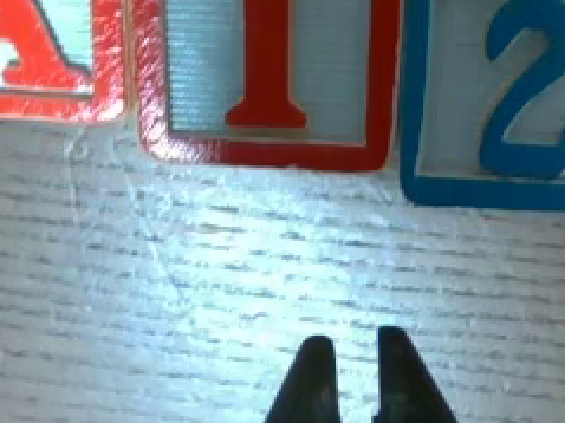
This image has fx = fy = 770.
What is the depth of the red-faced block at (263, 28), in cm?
8.4
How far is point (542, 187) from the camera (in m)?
0.09
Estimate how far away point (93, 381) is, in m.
0.14
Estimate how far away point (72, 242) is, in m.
0.13
